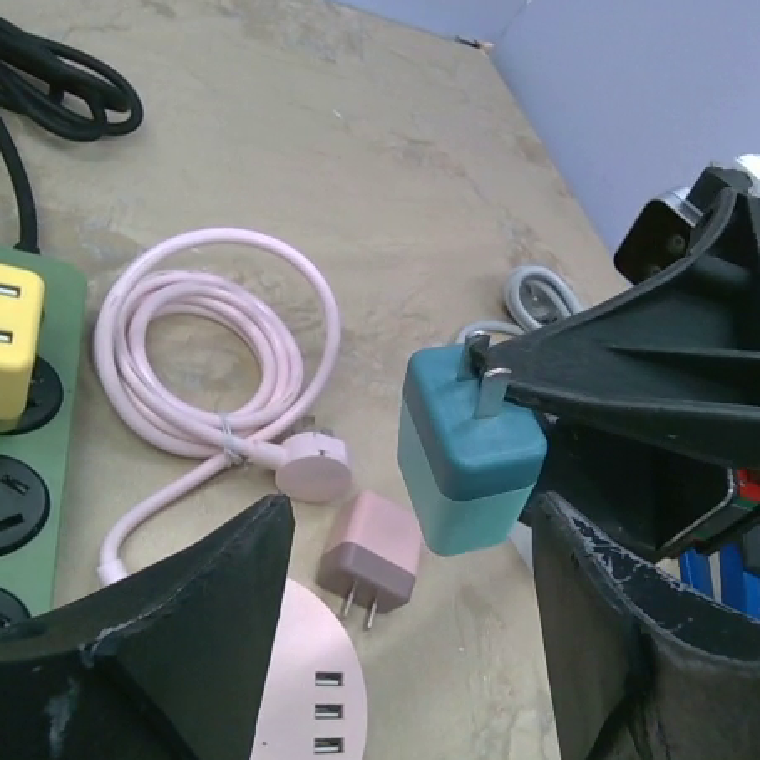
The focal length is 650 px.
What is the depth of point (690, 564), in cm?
48.8
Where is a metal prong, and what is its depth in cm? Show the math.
Location: (496, 380)
Edges: (485, 418), (499, 368)
Size in the image = sqrt((499 - 485)^2 + (418 - 368)^2) = 52 px
True size: about 1.3 cm
Depth = focal length * true size / size in the image = 650 * 1.3 / 52 = 16.2 cm
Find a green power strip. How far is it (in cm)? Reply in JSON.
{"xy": [24, 573], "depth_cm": 21.4}
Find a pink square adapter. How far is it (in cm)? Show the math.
Location: (369, 564)
Edges: (357, 601), (393, 502)
Size in the image = sqrt((393 - 357)^2 + (601 - 502)^2) = 105 px
True size: about 5.0 cm
Depth = focal length * true size / size in the image = 650 * 5.0 / 105 = 31.0 cm
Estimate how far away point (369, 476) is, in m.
0.36
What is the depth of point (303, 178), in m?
0.44
